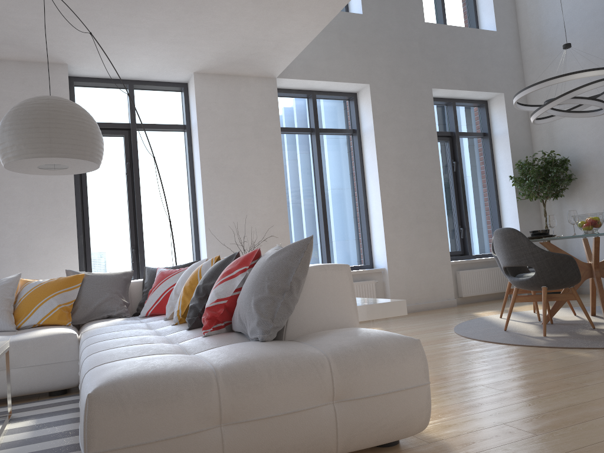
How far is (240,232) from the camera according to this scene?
5936 mm

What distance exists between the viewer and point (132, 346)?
2.35 m

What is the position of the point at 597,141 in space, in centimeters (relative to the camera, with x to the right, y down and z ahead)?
(390, -112, 689)

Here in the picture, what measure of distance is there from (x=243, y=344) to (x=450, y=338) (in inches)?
114

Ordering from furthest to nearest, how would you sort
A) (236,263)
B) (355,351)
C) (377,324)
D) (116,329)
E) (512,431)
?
(377,324) > (116,329) > (236,263) > (512,431) > (355,351)

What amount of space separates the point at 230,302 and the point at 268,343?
1.76ft

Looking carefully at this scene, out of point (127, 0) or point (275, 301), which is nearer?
point (275, 301)

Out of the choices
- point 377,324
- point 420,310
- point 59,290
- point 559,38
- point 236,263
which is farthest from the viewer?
point 559,38

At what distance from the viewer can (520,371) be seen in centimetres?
307

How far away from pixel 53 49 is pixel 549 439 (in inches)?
204

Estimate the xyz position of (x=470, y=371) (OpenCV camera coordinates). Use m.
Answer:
(1.02, 0.88, 3.17)

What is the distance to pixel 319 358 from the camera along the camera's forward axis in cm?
189

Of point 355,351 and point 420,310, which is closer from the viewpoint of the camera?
point 355,351

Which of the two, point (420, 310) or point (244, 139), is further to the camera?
point (420, 310)

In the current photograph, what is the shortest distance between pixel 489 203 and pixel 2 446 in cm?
717

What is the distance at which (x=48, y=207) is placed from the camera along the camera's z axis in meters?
5.19

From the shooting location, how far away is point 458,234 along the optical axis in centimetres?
770

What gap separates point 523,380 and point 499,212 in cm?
546

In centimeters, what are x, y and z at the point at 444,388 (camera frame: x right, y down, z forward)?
(77, 88, 283)

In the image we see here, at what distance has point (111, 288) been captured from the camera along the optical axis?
4275 millimetres

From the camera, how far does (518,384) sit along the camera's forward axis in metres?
2.79

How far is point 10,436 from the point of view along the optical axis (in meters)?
2.59

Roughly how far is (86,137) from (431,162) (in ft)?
16.5
